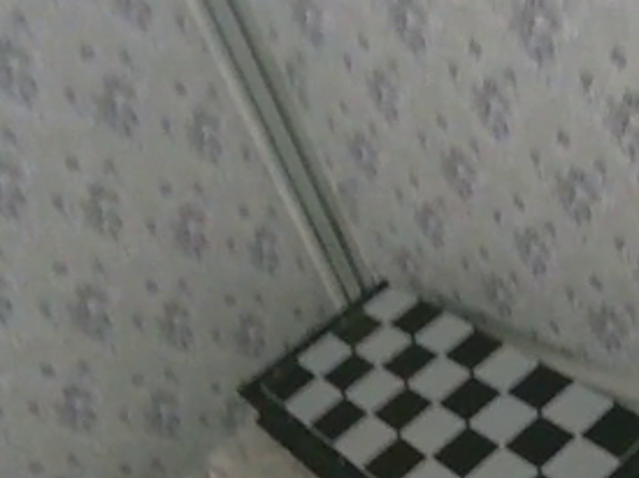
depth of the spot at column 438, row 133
Somewhere near 72.8 centimetres.
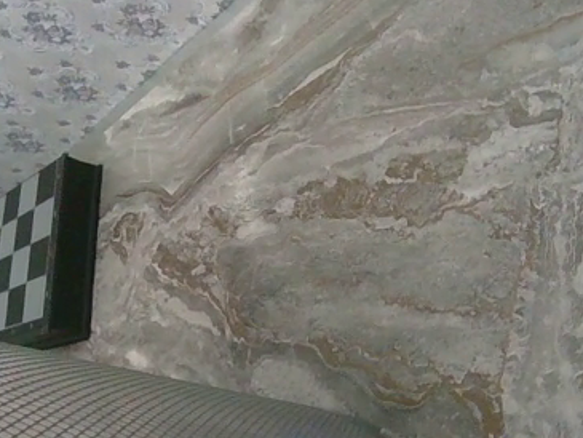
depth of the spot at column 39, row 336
Somewhere near 54.1 centimetres.
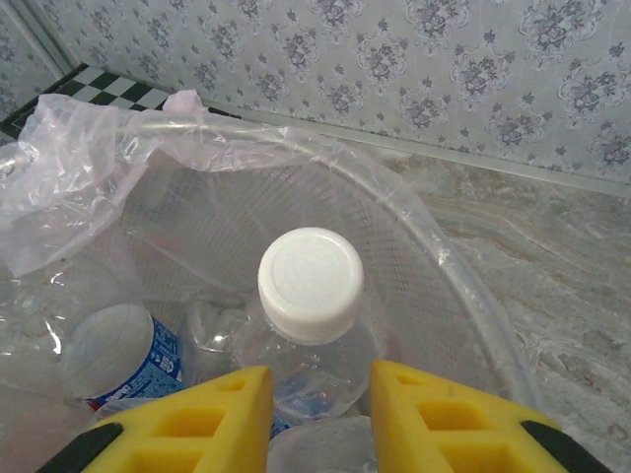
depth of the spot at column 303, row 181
Somewhere near 14.6 centimetres.
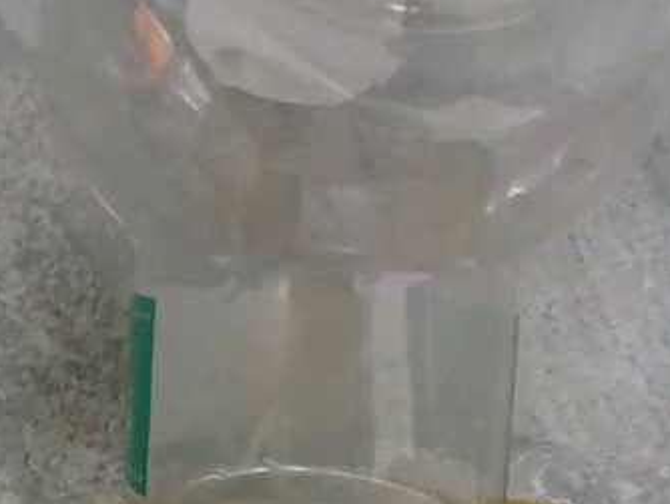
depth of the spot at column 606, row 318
Somewhere near 13.0 centimetres.
